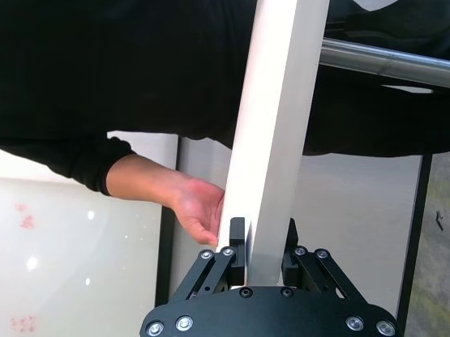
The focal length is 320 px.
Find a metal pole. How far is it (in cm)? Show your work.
Pixel: (339, 53)
Edges: (410, 80), (415, 55)
Size in pixels = √((415 − 410)² + (80 − 55)²) = 25 px
True size ≈ 2.6 cm
Distance = focal length × true size / size in pixels = 320 × 2.6 / 25 = 33.3 cm
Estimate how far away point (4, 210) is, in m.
1.198
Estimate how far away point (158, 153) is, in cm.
118.8
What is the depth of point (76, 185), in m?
1.199
